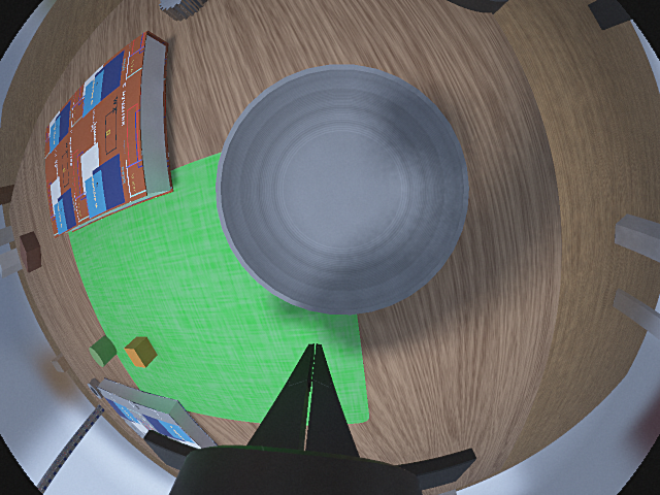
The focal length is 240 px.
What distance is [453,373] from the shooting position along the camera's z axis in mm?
174

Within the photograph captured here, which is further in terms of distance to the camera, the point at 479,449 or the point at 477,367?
the point at 479,449

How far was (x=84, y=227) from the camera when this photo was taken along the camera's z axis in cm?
15.1

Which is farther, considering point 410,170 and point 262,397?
point 262,397

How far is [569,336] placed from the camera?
3.067 ft

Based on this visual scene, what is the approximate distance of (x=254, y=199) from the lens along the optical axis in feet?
0.407

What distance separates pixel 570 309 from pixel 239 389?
5.724ft

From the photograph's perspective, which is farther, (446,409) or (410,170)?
(446,409)

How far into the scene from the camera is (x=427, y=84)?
11.4 centimetres

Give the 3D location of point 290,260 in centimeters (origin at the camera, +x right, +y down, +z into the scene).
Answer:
(-2.3, 0.7, 13.3)

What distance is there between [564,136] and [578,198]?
0.324 meters

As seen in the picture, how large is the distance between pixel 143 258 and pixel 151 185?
2.94 inches

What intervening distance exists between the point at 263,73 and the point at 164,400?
1.197ft

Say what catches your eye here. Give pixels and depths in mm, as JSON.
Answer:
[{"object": "cylinder", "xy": [103, 351], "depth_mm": 175}, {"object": "block", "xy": [140, 352], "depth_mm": 165}, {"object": "bowl", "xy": [341, 189], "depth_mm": 131}, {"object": "book", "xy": [112, 140], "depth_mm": 101}]

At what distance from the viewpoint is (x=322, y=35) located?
108 mm

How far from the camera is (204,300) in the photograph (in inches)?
6.34

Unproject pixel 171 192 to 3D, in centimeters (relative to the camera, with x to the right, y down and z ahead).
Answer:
(-11.2, -3.9, 13.8)

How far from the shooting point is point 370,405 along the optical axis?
18.8 cm
